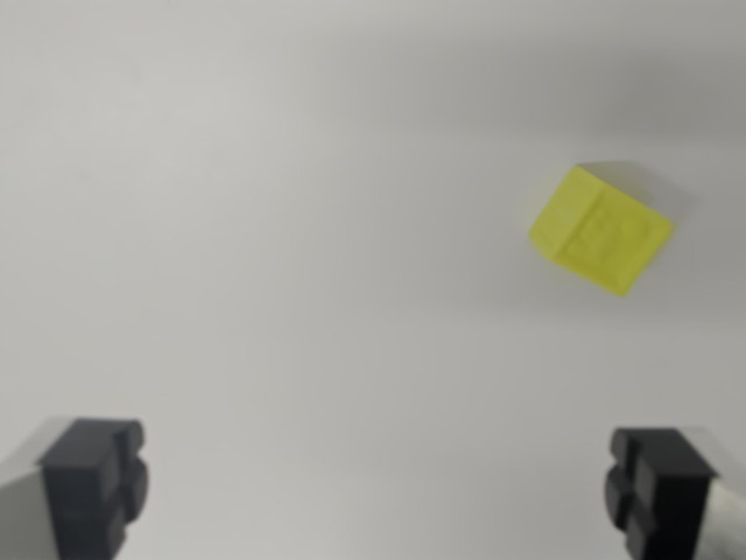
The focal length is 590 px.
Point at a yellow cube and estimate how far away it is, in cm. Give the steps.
Position in the image: (595, 230)
Edge pixels: (547, 203), (647, 261)
Apparent size = √((647 − 547)² + (261 − 203)²) = 116 px
Real size ≈ 7.1 cm
Distance = focal length × real size ÷ apparent size = 590 × 7.1 ÷ 116 = 36.1 cm
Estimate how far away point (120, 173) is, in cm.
38.7
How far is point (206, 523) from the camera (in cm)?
48.5
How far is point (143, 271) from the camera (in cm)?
41.0
